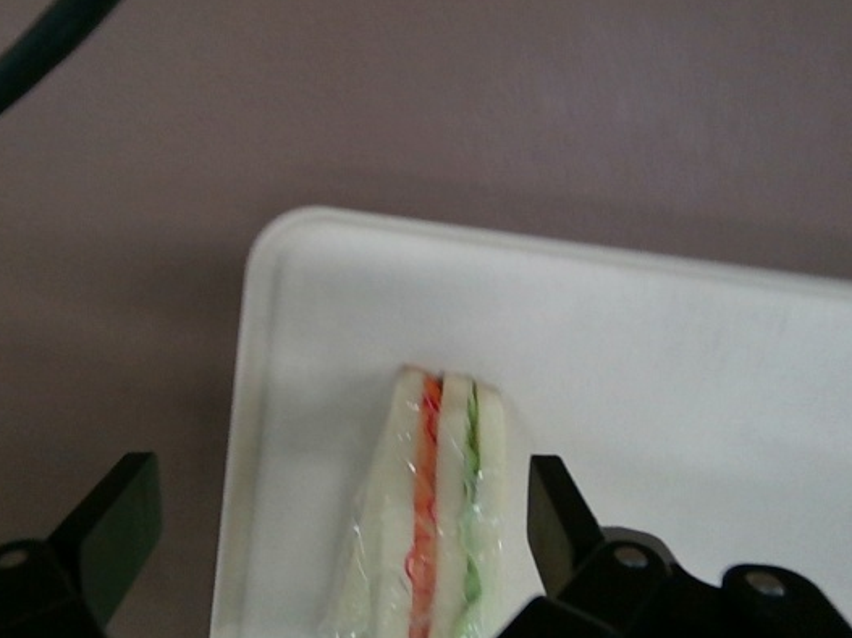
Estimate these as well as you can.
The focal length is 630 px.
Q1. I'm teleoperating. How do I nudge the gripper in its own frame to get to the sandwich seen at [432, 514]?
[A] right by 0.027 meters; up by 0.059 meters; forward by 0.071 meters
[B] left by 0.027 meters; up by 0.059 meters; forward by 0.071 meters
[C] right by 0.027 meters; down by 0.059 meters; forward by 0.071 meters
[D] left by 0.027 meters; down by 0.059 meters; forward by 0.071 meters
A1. [C] right by 0.027 meters; down by 0.059 meters; forward by 0.071 meters

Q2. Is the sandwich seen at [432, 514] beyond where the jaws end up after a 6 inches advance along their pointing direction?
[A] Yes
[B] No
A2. [B] No

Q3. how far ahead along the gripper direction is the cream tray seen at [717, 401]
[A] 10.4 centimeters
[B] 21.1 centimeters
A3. [A] 10.4 centimeters

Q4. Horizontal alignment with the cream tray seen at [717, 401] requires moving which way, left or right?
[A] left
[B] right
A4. [B] right

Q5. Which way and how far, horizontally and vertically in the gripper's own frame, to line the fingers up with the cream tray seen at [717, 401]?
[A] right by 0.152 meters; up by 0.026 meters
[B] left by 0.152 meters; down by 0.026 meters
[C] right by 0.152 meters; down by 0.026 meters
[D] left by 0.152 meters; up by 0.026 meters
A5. [C] right by 0.152 meters; down by 0.026 meters

